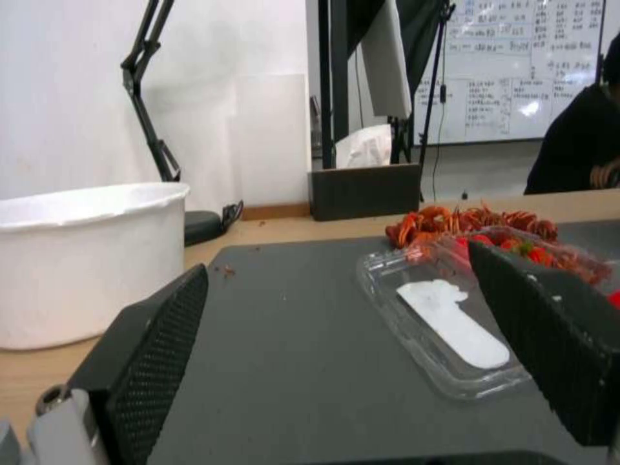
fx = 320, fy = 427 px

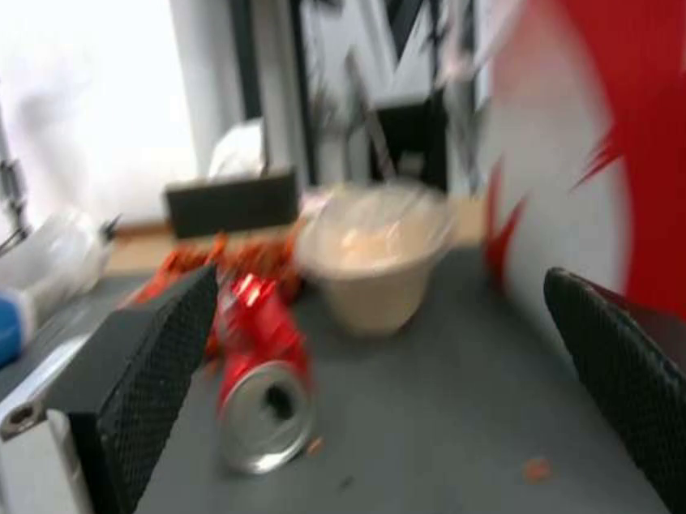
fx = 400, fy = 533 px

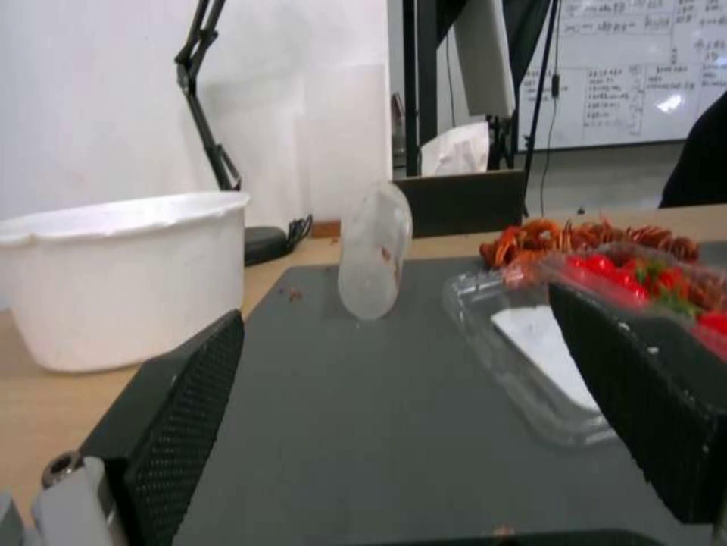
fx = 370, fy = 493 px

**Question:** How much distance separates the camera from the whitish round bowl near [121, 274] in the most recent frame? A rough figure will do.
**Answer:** 32 cm.

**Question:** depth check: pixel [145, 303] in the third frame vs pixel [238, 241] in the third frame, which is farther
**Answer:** Pixel [238, 241] in the third frame.

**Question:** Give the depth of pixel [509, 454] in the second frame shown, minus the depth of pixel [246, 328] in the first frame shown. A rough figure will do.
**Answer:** -7 cm.

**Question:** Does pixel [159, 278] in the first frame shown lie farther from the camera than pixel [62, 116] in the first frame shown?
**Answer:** No.

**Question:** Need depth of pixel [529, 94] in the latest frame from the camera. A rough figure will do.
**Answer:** 229 cm.

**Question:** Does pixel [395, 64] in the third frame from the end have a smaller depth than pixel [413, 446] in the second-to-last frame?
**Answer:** No.

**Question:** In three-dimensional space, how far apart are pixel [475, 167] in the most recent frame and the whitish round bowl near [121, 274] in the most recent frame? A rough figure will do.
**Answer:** 56 cm.

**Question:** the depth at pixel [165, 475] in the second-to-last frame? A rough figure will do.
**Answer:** 26 cm.

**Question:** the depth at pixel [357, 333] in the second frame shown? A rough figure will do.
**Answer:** 38 cm.

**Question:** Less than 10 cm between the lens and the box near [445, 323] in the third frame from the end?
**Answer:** No.

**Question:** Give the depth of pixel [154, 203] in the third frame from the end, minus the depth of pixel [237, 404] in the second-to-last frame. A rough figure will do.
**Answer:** 8 cm.

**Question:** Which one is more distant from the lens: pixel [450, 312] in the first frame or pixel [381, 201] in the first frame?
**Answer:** Pixel [381, 201] in the first frame.

